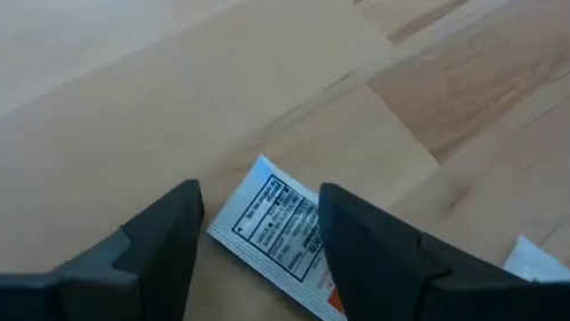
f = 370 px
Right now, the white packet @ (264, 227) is 0.012 meters from the gripper tips.
